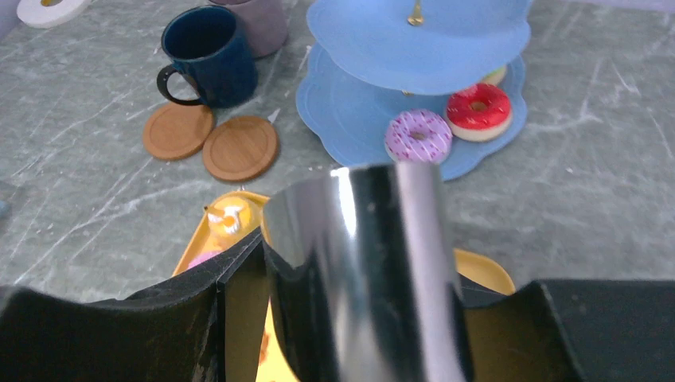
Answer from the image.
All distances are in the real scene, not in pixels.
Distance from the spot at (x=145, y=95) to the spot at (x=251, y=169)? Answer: 21.1 cm
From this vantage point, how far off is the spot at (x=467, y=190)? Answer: 35.7 cm
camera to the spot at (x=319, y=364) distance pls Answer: 7.6 cm
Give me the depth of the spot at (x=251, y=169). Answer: 38.7 cm
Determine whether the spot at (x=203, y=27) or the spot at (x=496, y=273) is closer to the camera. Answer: The spot at (x=496, y=273)
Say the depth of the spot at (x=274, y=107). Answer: 43.2 cm
